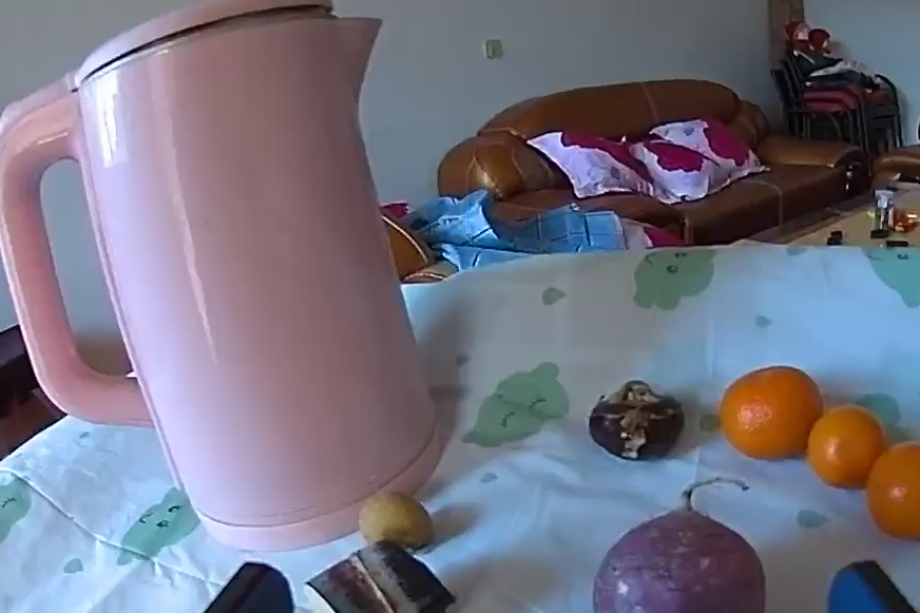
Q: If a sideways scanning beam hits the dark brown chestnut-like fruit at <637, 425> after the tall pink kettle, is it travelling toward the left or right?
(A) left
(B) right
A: B
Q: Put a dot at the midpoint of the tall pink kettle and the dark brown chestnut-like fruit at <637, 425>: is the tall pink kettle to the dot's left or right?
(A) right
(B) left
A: B
